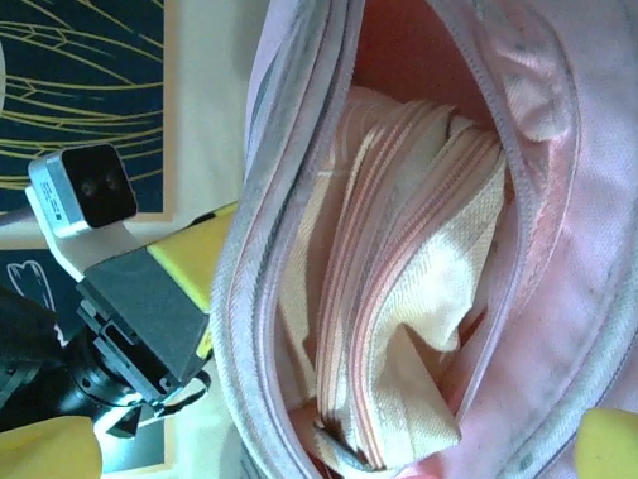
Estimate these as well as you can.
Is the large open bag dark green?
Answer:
No, it is pale pink.
Give me the range from the camera to the point at column 622, row 12. Answer in centimetres. Digits only.
Answer:
10.7
Range to the beige pouch at column 404, row 290? Answer in centimetres. Digits only.
Answer:
12.8
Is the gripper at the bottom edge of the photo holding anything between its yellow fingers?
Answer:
No, nothing appears to be gripped between the yellow fingers at the bottom edge.
Depth of the point at column 353, row 377 from the viewer? Answer in centimetres. Digits only.
Answer:
13.8
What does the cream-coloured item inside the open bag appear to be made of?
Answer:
Woven fabric, such as canvas
Say which is nearer to the lens: the point at column 516, row 149 or the point at column 181, row 340.
Answer:
point at column 516, row 149
